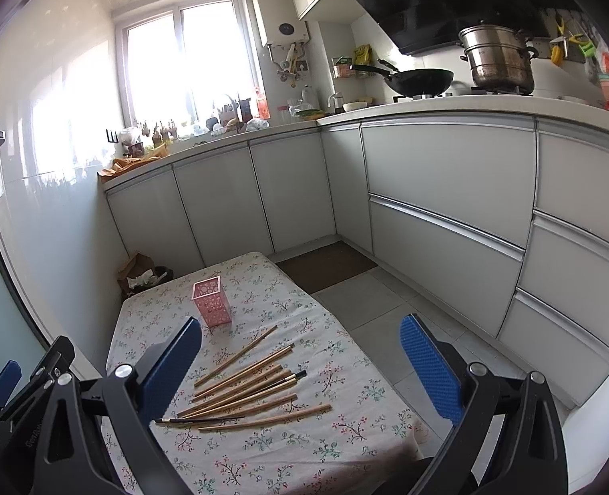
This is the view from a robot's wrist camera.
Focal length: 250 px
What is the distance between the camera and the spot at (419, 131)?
65.6 centimeters
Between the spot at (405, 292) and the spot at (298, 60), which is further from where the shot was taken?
The spot at (298, 60)
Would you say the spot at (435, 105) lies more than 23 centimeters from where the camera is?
Yes
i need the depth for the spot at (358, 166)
106.0 centimeters
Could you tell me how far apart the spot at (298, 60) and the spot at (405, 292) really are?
176.6 centimeters
